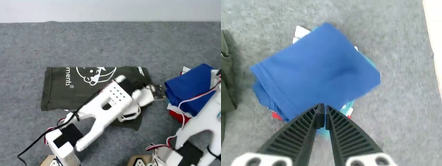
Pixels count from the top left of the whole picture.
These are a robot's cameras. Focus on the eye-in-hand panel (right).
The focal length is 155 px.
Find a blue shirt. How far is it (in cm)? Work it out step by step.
Pixel: (318, 72)
Edges: (266, 105), (357, 50)
Span in the image = sqrt((357 - 266)^2 + (105 - 50)^2) = 106 px
Physical span: about 17.0 cm
Distance = focal length * physical span / span in the image = 155 * 17.0 / 106 = 24.9 cm
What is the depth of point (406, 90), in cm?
38.2
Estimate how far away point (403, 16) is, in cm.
39.9
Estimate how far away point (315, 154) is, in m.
0.309
